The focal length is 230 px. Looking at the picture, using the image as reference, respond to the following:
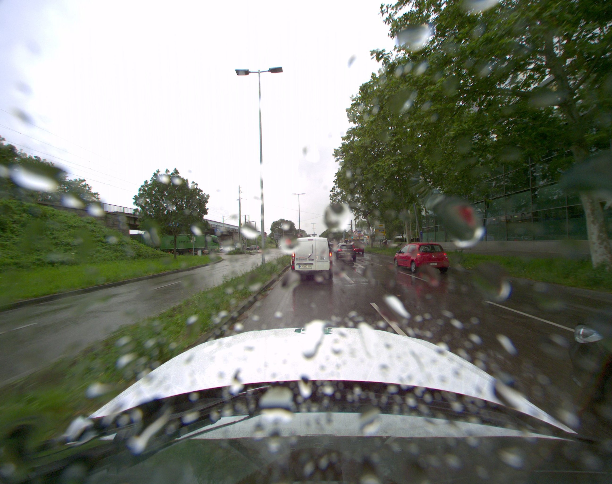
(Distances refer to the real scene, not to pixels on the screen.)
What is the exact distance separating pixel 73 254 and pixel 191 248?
27.0m

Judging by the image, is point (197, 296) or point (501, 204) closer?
point (197, 296)

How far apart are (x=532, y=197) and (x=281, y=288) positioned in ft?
94.1

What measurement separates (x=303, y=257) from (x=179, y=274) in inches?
483

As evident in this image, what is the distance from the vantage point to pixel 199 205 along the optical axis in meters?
23.3

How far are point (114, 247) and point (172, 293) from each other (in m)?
18.3

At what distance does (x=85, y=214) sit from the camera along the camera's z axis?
88.9ft

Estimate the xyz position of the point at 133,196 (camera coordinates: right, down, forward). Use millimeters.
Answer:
(-16334, -4070, 21143)

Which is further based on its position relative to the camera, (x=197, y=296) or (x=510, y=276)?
(x=510, y=276)

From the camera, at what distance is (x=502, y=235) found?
107ft

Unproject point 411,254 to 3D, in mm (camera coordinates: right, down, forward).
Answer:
(5115, 711, 11556)

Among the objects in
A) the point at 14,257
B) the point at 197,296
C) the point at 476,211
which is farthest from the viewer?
the point at 476,211

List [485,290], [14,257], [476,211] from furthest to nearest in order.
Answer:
1. [476,211]
2. [14,257]
3. [485,290]

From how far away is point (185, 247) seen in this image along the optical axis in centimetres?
4102

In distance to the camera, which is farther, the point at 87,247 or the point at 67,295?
the point at 87,247

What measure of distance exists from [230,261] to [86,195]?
2330 inches

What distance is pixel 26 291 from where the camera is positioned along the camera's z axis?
8.22m

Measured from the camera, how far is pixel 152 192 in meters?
21.0

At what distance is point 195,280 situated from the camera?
35.8 ft

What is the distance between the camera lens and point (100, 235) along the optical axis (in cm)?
2189

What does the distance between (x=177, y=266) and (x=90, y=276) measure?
528cm

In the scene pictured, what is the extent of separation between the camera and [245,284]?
6954 mm

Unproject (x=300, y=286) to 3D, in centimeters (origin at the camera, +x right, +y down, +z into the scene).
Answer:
(-39, 178, 897)
